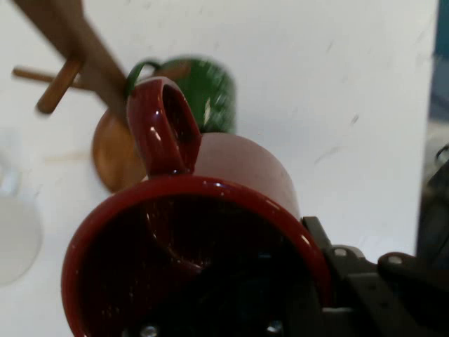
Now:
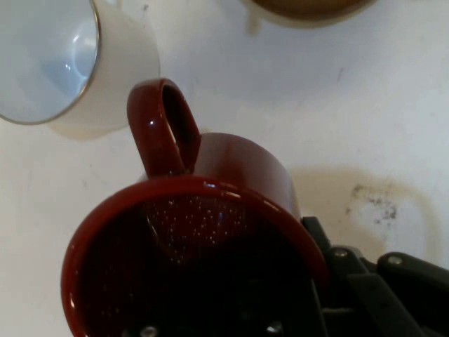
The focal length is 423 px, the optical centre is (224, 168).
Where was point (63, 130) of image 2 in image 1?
out of view
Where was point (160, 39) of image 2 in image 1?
[43, 219]
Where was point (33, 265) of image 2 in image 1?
out of view
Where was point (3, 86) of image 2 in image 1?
out of view
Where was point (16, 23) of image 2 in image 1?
out of view
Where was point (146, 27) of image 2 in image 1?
[34, 210]
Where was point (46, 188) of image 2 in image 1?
out of view
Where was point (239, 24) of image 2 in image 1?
hidden
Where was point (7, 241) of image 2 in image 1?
out of view
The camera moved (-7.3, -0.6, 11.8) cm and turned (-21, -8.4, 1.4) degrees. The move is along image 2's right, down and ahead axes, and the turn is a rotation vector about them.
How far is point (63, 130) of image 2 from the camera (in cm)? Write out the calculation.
In image 1: out of view, so can't triangulate
Depth by eye ≈ 39.4 cm
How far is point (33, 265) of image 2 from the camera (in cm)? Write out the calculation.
In image 1: out of view, so can't triangulate
Depth by eye ≈ 40.8 cm
